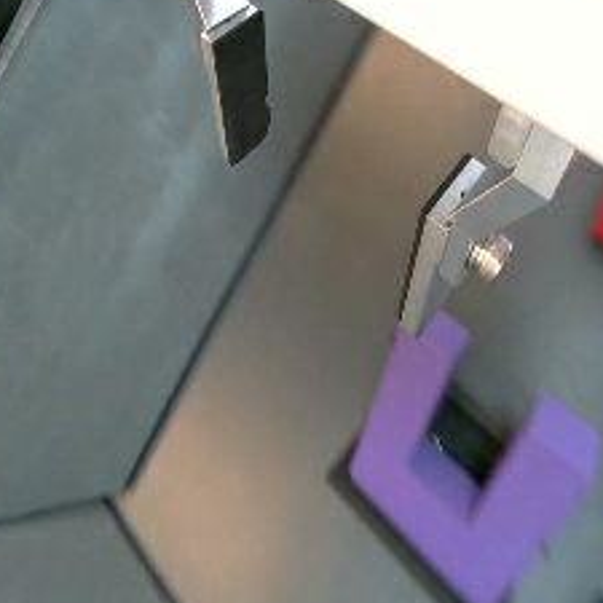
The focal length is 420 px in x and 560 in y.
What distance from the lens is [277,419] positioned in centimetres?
33.7

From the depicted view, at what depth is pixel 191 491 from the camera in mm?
350

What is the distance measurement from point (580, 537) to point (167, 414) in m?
0.316

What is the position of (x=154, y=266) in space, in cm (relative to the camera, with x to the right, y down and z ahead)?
(-12.3, -2.2, 34.8)

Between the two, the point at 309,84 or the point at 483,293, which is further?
the point at 309,84

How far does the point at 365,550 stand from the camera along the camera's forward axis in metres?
0.296

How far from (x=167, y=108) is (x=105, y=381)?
0.581 feet

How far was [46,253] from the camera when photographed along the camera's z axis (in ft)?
1.068

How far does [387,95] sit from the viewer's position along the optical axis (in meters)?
0.359

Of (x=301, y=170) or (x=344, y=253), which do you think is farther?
(x=301, y=170)

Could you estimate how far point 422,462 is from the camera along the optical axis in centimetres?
25.3

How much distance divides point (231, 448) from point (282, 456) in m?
0.046

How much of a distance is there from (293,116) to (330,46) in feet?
0.186

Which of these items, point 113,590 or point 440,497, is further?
point 113,590

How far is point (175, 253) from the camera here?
35.1cm

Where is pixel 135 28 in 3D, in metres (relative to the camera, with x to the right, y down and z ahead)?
(-0.129, -0.159, 0.321)

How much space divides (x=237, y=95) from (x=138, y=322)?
24.0cm

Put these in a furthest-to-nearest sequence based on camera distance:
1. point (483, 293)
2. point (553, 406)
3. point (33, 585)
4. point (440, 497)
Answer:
point (33, 585) > point (483, 293) > point (440, 497) > point (553, 406)

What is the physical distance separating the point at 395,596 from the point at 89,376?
269 mm

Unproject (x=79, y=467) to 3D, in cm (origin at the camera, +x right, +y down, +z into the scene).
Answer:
(-18.9, 10.6, 35.2)

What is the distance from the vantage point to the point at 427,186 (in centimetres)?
33.1

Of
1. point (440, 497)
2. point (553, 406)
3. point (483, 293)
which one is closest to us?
point (553, 406)

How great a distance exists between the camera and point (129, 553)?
350 millimetres
